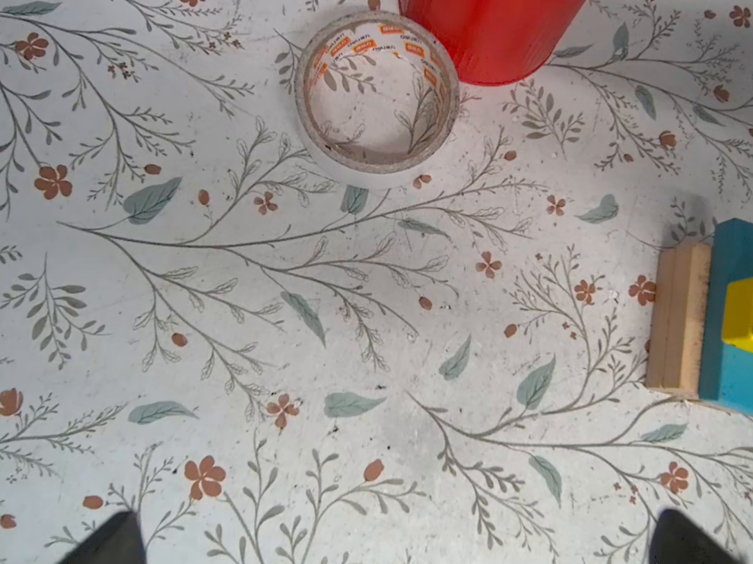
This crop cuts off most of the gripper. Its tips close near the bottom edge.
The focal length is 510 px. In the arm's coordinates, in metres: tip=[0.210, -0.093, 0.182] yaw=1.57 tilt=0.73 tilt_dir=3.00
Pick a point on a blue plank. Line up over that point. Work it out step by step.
Blue plank: at (737, 376)
Where the gripper would land: (347, 447)
Offset right in the image ~ 0.187 m
Offset up in the image ~ 0.030 m
Image right, in the arm's axes = (cos(yaw), sin(yaw)) = (cos(1.57), sin(1.57)) = (0.001, 1.000)
Image up, in the arm's axes = (-sin(yaw), cos(yaw)) = (-1.000, 0.001)
Move = offset right * image right + offset up * image up = 0.187 * (0.001, 1.000) + 0.030 * (-1.000, 0.001) = (-0.030, 0.187) m
Goal = tip + move = (0.210, -0.093) + (-0.030, 0.187) = (0.180, 0.094) m
Length of the move = sqrt((-0.030)**2 + 0.187**2) = 0.189 m
Already lined up (within 0.02 m)? 0.189 >= 0.02, so no
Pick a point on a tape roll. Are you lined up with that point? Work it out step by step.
Tape roll: at (376, 88)
Where the gripper would land: (347, 447)
Offset right in the image ~ 0.015 m
Offset up in the image ~ 0.189 m
Image right, in the arm's axes = (cos(yaw), sin(yaw)) = (cos(1.57), sin(1.57)) = (0.001, 1.000)
Image up, in the arm's axes = (-sin(yaw), cos(yaw)) = (-1.000, 0.001)
Move = offset right * image right + offset up * image up = 0.015 * (0.001, 1.000) + 0.189 * (-1.000, 0.001) = (-0.189, 0.015) m
Goal = tip + move = (0.210, -0.093) + (-0.189, 0.015) = (0.021, -0.078) m
Length of the move = sqrt((-0.189)**2 + 0.015**2) = 0.190 m
Lined up (within 0.02 m)? 0.190 >= 0.02, so no
